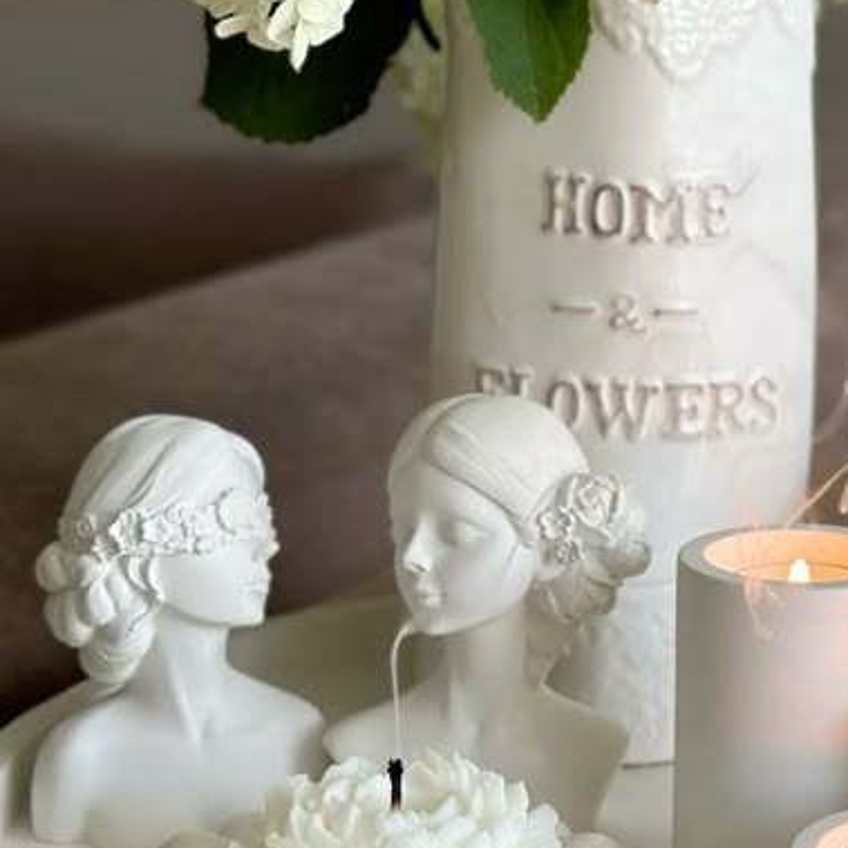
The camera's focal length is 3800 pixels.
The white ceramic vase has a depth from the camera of 87 centimetres.
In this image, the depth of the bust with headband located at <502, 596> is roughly 81 centimetres.
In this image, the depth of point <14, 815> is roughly 84 centimetres.
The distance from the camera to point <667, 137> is 87 centimetres.
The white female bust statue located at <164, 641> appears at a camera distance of 82 centimetres.
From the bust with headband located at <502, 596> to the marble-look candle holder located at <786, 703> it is 7 centimetres.
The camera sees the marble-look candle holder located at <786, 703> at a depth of 79 centimetres.
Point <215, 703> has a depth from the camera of 83 centimetres.
